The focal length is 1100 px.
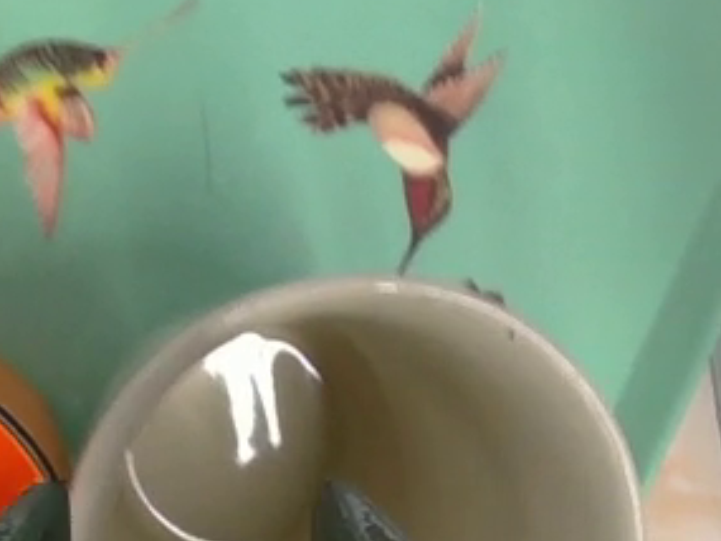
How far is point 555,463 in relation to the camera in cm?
19.3

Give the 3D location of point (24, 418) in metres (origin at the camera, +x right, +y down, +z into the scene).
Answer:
(-0.071, 0.031, 0.224)

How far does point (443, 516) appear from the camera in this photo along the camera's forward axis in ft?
0.774

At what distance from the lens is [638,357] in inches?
13.13

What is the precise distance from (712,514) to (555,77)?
141 mm

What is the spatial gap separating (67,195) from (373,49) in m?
0.094

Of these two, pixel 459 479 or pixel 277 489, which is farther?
pixel 277 489

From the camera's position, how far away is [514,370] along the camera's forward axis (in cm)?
18.6

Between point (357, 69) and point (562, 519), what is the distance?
0.516 ft

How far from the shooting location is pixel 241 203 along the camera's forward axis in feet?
0.992

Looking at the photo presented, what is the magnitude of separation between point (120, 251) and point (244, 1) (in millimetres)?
76

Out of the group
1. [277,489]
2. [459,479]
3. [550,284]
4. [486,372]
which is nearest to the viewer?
[486,372]

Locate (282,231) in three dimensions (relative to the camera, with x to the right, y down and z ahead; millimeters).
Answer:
(-22, -11, 305)

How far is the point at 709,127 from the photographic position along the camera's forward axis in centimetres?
33.8

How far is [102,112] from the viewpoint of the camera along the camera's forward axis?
0.292 metres

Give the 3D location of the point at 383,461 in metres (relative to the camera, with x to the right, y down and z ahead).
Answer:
(0.005, 0.047, 0.270)

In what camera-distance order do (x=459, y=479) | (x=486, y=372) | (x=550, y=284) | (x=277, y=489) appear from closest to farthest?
1. (x=486, y=372)
2. (x=459, y=479)
3. (x=277, y=489)
4. (x=550, y=284)

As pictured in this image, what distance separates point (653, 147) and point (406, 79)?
0.077m

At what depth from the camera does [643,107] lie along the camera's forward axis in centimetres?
33.3

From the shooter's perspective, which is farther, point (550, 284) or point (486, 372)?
point (550, 284)

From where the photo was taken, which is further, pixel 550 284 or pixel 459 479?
pixel 550 284

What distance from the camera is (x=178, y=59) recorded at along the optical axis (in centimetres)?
29.7

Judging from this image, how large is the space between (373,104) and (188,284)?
0.236 ft
